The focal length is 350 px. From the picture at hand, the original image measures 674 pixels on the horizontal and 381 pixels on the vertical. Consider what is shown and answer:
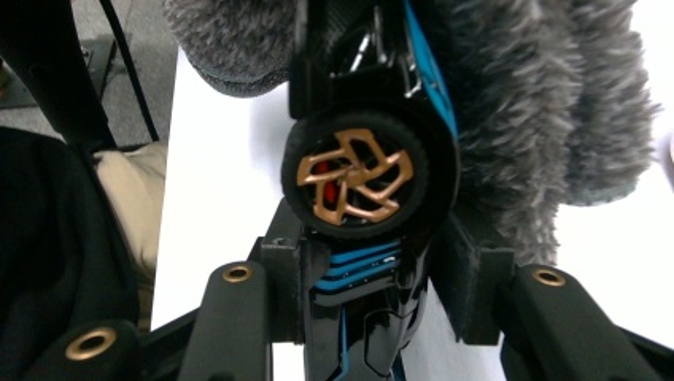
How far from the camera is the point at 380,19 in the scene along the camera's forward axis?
0.199 ft

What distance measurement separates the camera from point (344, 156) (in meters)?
0.063

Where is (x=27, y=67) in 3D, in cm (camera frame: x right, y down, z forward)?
(-32.1, -12.8, 35.7)

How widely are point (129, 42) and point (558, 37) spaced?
1496 mm

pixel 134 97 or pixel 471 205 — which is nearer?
pixel 471 205

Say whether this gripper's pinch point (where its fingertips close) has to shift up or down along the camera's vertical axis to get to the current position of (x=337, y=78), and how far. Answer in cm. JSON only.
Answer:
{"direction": "up", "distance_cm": 2.6}

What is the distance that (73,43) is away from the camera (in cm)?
36.3

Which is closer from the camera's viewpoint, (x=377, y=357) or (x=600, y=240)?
(x=377, y=357)

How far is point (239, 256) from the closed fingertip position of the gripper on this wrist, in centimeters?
9.1

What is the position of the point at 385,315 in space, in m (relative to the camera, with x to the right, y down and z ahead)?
(0.012, 0.030, 0.084)

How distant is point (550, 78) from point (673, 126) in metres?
0.225

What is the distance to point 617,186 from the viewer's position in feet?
0.327

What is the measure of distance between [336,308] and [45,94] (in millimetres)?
463

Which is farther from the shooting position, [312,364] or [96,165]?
[96,165]

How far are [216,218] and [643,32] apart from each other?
0.354 metres

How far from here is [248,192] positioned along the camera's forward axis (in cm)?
19.5

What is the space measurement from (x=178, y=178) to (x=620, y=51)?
7.82 inches

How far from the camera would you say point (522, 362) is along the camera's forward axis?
0.061m

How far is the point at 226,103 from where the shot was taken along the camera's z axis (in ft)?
0.747

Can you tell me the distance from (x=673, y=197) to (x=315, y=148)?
0.795 ft

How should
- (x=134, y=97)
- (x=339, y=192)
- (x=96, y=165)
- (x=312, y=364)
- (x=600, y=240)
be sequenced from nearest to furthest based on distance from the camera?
(x=339, y=192) → (x=312, y=364) → (x=600, y=240) → (x=96, y=165) → (x=134, y=97)

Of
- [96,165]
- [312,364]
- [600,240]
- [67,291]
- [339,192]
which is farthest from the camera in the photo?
[96,165]

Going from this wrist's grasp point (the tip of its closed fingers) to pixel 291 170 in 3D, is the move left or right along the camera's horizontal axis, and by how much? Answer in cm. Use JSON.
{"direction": "left", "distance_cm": 1.7}

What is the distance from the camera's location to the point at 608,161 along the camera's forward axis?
94mm

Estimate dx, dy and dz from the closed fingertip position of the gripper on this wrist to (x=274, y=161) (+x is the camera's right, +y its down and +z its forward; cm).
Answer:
(-4.6, -2.4, 9.4)

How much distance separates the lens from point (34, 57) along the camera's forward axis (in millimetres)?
349

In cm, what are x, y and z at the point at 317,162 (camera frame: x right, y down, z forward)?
(-0.4, -0.5, 6.3)
